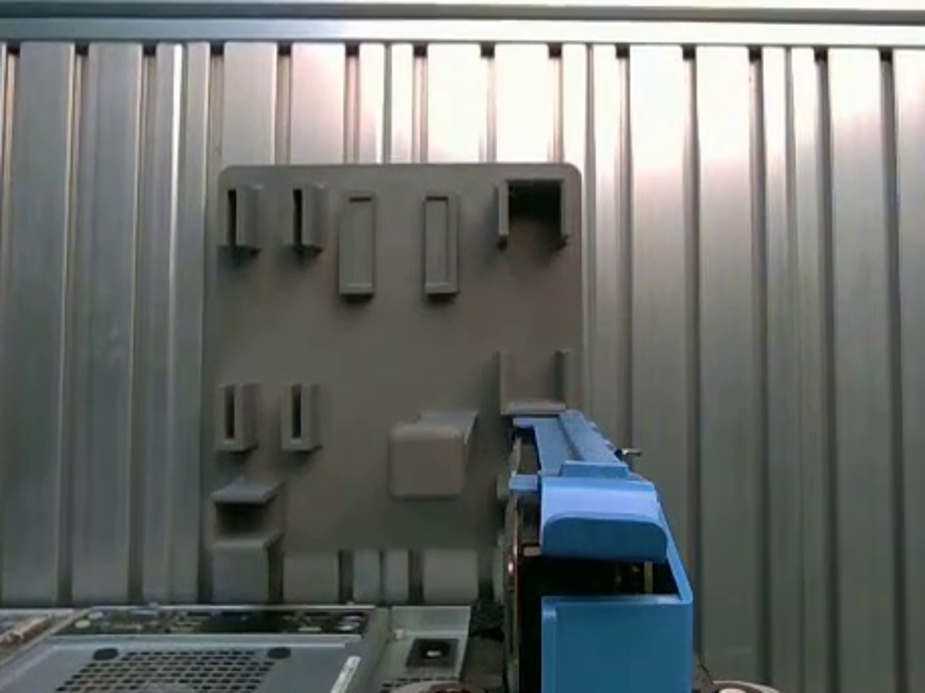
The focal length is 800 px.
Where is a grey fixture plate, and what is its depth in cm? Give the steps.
Position in the image: (392, 386)
Edges: (390, 164), (390, 603)
Size in pixels = 603 - 164 = 439 px
True size: about 24.7 cm
Depth = focal length * true size / size in pixels = 800 * 24.7 / 439 = 45.0 cm
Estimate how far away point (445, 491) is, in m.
0.31
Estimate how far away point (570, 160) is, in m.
0.47
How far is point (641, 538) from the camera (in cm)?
11.0
